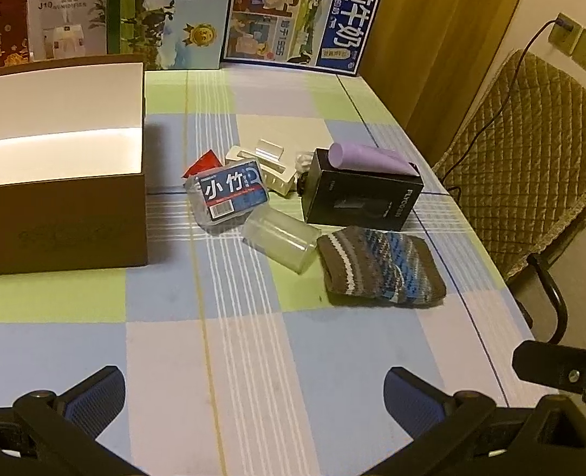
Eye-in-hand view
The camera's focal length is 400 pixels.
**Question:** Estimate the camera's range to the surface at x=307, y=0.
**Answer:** approx. 26.0 inches

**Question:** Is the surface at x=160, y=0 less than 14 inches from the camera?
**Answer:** no

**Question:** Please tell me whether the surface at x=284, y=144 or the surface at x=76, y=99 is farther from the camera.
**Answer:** the surface at x=284, y=144

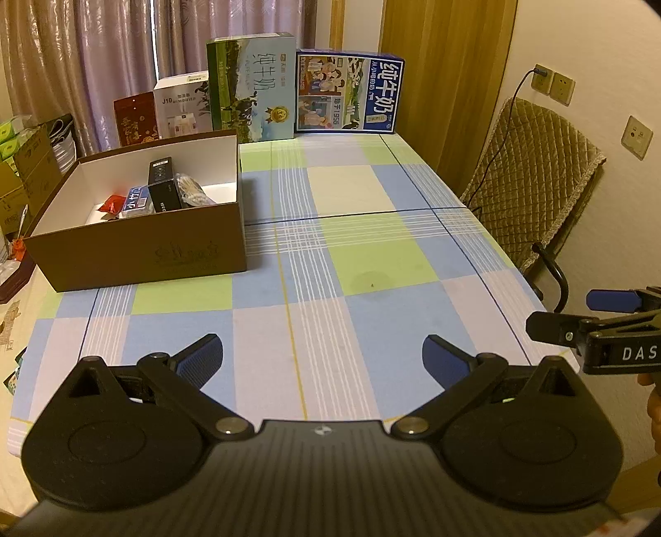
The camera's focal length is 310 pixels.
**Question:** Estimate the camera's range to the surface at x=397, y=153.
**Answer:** approx. 29.0 inches

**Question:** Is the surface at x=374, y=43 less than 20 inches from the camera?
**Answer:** no

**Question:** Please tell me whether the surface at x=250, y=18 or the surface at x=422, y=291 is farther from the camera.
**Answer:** the surface at x=250, y=18

